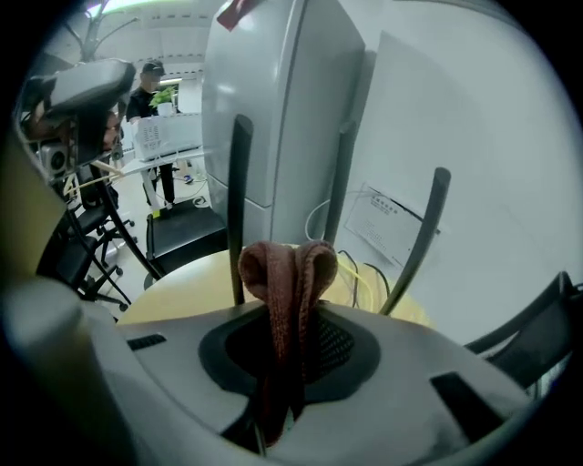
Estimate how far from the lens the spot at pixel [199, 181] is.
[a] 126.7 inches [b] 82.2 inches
b
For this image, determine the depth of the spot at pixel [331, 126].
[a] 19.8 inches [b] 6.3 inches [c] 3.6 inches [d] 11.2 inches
a
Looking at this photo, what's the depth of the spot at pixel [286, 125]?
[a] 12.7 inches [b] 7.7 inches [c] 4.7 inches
a
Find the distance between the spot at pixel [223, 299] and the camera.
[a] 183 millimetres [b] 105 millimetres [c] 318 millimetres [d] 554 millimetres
a
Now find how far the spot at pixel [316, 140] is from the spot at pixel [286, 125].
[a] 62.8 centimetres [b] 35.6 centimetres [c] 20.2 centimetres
c
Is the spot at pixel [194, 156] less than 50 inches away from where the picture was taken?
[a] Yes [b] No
a
